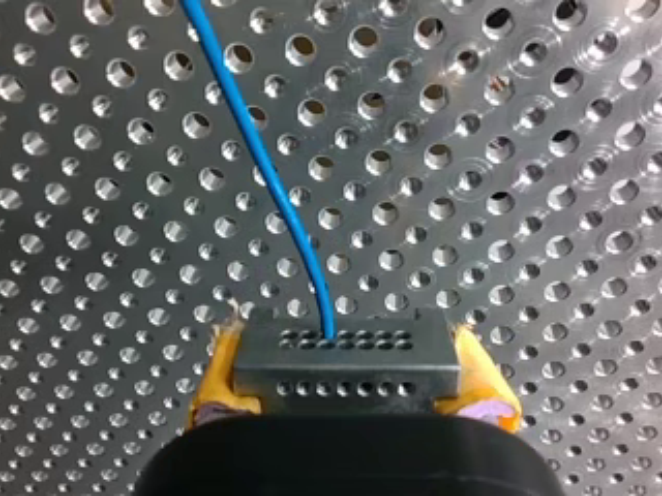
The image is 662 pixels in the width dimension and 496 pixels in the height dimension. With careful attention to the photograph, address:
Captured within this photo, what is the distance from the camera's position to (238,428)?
0.08 m

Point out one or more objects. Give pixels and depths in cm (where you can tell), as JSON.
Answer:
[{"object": "blue cable", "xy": [263, 164]}, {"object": "dark grey connector", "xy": [346, 360], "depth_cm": 11.4}]

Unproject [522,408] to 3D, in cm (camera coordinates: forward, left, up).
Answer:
(27.1, -8.4, -7.0)

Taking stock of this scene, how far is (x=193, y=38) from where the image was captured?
19.8cm

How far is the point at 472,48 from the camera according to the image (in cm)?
19.2

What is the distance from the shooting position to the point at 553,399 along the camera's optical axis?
0.27m

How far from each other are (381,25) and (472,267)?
9.4cm

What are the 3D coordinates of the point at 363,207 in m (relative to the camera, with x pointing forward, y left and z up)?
(0.225, -0.012, 0.015)

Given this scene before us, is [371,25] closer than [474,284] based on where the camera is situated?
Yes

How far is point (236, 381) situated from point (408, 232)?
127mm

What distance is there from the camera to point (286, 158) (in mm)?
217

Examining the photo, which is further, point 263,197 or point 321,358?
point 263,197

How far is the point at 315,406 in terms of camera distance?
0.381 feet

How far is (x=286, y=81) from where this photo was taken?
203mm

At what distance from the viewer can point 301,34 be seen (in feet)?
0.64

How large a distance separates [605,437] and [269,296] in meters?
0.16

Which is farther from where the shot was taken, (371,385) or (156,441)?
(156,441)
